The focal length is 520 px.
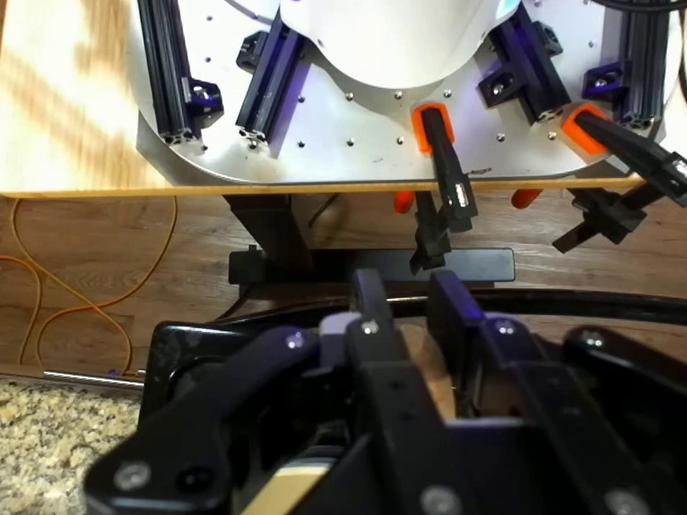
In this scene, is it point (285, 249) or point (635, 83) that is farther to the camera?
point (285, 249)

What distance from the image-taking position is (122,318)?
128.9 cm

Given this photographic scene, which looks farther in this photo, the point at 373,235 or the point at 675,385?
the point at 373,235

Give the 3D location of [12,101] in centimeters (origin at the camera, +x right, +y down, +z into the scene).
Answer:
(-29.1, -13.7, 44.7)

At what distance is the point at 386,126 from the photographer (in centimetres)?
42.8

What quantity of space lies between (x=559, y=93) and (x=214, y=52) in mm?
279

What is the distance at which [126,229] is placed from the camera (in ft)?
4.391

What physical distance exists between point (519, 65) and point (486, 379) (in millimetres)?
355

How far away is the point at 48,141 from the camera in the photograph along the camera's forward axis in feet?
1.443

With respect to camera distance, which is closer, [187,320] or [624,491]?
[624,491]

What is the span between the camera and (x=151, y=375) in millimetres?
370

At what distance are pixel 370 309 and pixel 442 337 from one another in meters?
0.031

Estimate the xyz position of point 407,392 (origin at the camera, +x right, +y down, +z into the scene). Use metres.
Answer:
(0.012, 0.025, 0.096)

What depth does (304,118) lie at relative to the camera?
1.412 feet

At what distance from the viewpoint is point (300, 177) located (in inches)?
16.67

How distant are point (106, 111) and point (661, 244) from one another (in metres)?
1.321

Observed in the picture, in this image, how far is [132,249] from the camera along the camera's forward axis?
132.7cm

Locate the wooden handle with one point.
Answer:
(425, 357)
